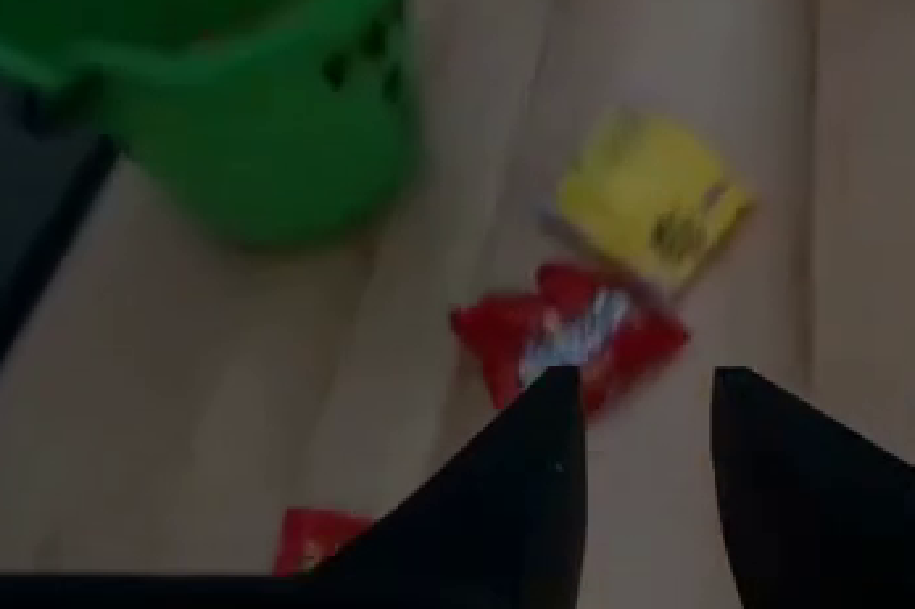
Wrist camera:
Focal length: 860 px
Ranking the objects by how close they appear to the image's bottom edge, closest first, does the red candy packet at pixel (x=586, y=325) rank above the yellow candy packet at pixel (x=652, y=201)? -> Yes.
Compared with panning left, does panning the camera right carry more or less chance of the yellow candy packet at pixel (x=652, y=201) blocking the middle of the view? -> More.
